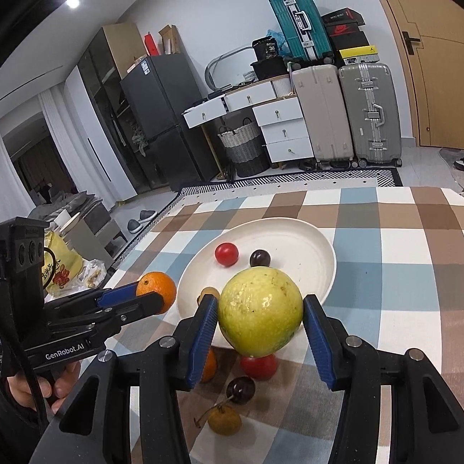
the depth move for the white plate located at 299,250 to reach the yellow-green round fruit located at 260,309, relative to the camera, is closer
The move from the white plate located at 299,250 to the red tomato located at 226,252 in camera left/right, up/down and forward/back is 3.8 in to the left, 0.1 in down and 0.3 in forward.
